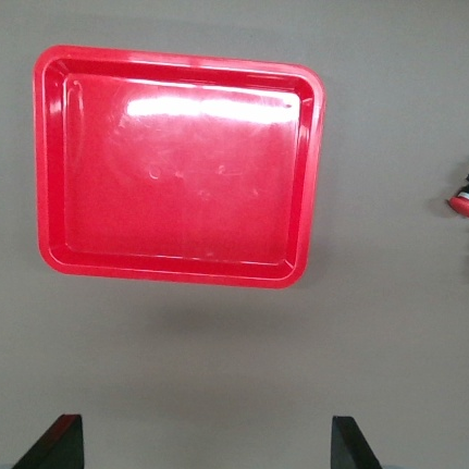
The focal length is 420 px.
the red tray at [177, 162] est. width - 327 millimeters
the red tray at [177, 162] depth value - 522 millimeters
